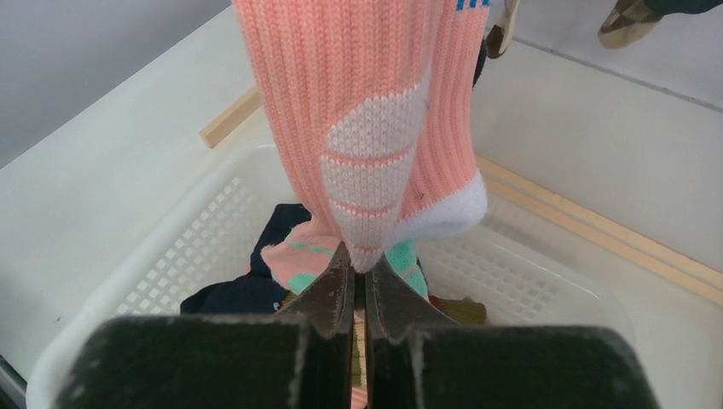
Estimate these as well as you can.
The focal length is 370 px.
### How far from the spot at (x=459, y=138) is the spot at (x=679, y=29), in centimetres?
The spot at (x=459, y=138) lies at a distance from the spot at (x=679, y=29) of about 56.3 centimetres.

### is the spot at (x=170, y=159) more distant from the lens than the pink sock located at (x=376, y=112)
Yep

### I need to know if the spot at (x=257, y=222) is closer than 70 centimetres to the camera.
Yep

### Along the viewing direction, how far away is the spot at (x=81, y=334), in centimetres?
The spot at (x=81, y=334) is at a depth of 25.7 centimetres.

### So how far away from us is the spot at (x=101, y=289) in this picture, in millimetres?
The spot at (x=101, y=289) is at a depth of 268 millimetres.

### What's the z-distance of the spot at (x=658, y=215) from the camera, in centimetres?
Seen from the camera, the spot at (x=658, y=215) lies at a depth of 41.1 centimetres.

